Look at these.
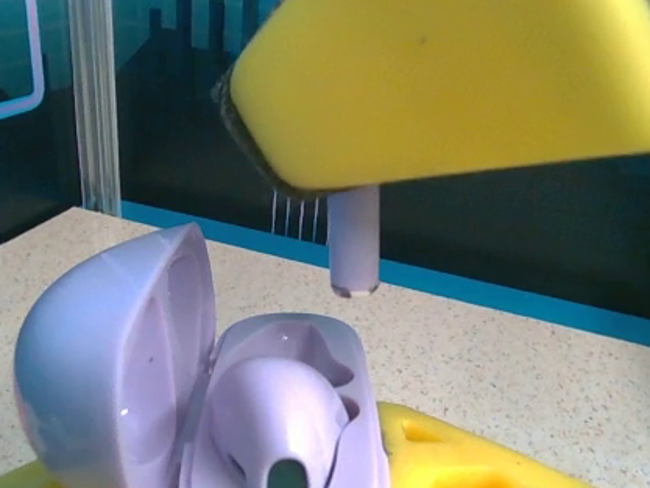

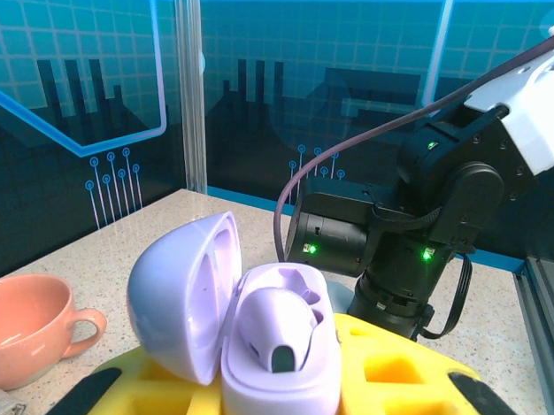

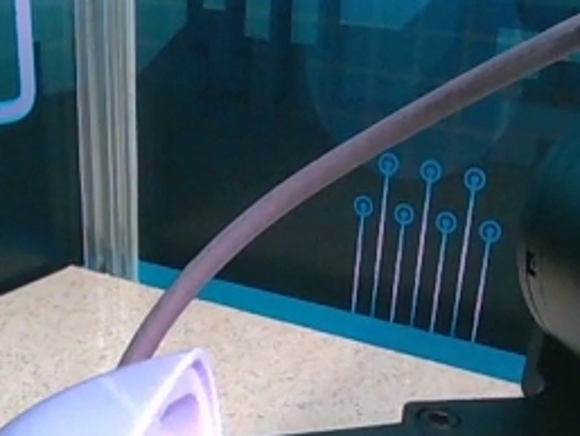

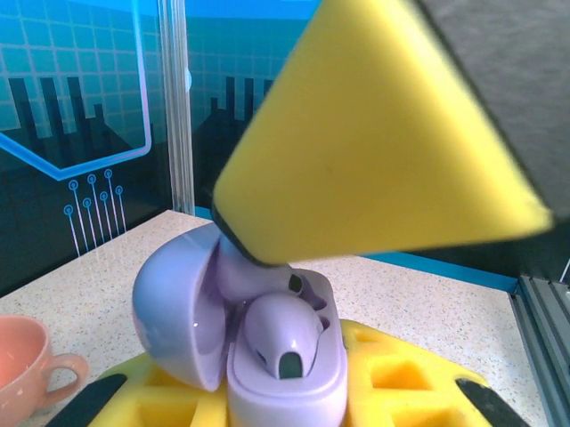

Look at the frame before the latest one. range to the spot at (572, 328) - 5.5 inches
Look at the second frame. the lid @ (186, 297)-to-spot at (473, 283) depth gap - 19.2 inches
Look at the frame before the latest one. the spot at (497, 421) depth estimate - 5.7 inches
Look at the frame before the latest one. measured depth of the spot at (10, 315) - 28.2 inches
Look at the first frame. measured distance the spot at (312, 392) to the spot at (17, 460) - 16.4 inches
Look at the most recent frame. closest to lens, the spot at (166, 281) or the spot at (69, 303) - the spot at (166, 281)
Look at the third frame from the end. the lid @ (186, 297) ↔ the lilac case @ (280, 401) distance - 0.8 inches
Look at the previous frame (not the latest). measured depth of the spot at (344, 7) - 28.2 inches
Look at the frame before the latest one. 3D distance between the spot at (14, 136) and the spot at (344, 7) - 11.5 inches
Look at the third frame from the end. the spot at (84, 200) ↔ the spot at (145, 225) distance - 4.5 inches
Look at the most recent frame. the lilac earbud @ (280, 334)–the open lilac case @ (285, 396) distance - 0.3 inches
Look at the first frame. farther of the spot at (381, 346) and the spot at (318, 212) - the spot at (318, 212)
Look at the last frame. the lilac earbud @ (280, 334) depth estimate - 2.1 inches
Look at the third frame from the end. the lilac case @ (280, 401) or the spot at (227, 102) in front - the lilac case @ (280, 401)
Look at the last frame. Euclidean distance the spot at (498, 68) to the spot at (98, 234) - 28.4 inches
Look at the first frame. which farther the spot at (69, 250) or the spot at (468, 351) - the spot at (69, 250)
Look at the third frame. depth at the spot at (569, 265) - 5.4 inches
